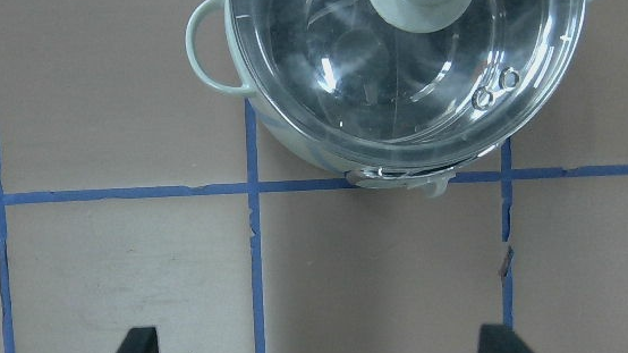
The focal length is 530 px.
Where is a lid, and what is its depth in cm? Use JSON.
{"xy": [391, 98], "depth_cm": 43.4}
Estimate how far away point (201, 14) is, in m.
0.369
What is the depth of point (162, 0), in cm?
48.2
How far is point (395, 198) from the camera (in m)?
0.497
